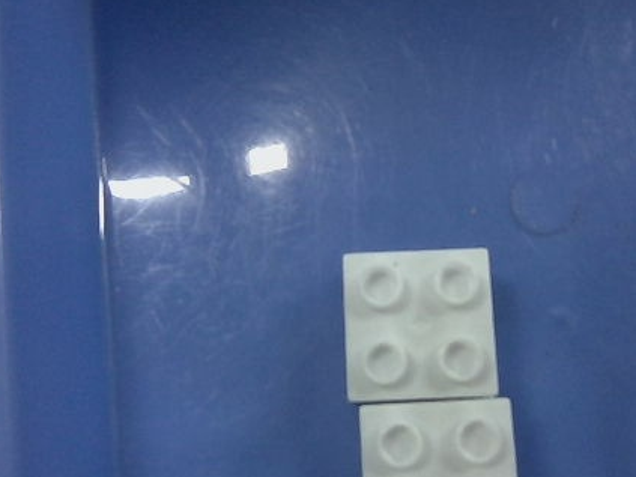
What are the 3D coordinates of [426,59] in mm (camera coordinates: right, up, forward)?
(28, 46, 179)

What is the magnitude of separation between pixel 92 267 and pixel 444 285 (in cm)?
8.5

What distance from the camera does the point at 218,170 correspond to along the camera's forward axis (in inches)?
6.98

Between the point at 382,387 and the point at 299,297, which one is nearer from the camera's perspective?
the point at 382,387

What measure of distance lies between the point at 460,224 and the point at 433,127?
0.026 metres

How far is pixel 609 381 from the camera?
0.158m

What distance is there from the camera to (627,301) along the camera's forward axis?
0.529 feet

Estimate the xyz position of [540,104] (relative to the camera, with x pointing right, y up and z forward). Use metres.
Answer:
(0.056, 0.034, 0.174)

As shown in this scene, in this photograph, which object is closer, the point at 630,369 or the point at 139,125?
the point at 630,369

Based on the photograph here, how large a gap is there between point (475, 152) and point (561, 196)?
0.024 m

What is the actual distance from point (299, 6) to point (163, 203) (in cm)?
6.3

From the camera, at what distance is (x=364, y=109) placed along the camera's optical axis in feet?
0.583

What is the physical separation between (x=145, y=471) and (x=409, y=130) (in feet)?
0.341

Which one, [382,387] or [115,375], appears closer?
[382,387]

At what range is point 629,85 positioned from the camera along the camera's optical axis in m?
0.173

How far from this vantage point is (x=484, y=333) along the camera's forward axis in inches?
5.61

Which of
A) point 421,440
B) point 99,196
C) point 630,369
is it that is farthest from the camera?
point 99,196

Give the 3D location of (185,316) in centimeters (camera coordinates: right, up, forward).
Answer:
(-3.2, -1.9, 17.0)

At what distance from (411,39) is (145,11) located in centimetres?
7.0

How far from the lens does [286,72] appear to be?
0.596ft

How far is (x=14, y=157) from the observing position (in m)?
0.158

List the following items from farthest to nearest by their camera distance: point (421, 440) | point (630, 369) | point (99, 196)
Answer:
1. point (99, 196)
2. point (630, 369)
3. point (421, 440)

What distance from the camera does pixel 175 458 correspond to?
0.534 feet
